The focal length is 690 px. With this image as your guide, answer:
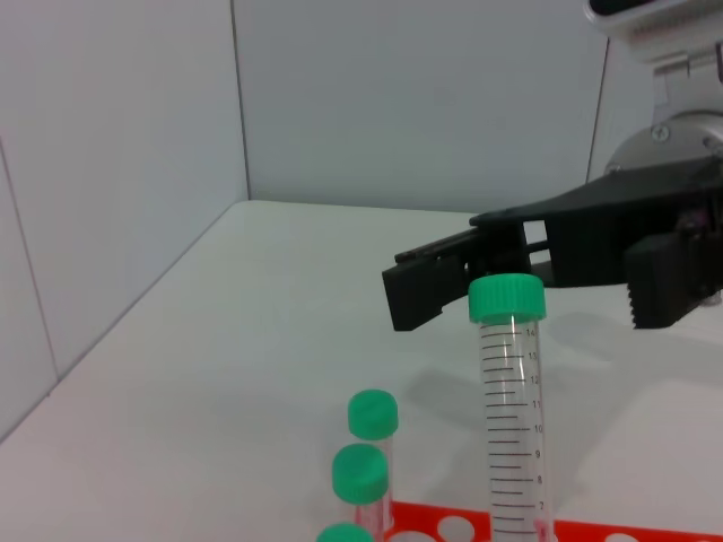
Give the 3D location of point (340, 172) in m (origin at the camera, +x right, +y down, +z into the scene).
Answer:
(-0.015, -0.115, 0.777)

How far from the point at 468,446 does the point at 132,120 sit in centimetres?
35.7

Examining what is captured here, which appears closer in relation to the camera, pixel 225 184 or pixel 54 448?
pixel 54 448

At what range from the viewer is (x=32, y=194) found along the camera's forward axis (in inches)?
17.36

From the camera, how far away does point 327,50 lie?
715 mm

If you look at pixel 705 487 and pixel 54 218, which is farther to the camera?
pixel 54 218

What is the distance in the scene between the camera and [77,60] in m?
0.471

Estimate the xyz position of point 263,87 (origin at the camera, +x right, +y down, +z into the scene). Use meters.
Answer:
(-0.098, -0.202, 0.747)

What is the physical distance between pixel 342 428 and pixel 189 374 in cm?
12.6

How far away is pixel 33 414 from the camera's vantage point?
0.460m

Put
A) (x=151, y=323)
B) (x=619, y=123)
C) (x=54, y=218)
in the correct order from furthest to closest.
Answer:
(x=619, y=123) > (x=151, y=323) > (x=54, y=218)

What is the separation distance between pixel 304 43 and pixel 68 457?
18.64 inches

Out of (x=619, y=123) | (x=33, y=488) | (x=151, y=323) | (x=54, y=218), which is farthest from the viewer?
(x=619, y=123)

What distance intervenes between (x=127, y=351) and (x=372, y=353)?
186 mm

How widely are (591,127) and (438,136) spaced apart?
0.504ft

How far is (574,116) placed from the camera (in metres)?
0.702

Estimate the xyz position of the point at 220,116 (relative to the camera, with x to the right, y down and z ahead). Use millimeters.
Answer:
(-138, -163, 716)

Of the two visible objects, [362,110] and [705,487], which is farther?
[362,110]

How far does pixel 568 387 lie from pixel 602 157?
12.72 inches

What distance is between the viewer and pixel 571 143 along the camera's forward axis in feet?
2.348

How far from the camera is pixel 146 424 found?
1.484 ft

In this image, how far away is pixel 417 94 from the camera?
720 millimetres

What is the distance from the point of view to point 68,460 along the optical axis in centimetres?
42.2
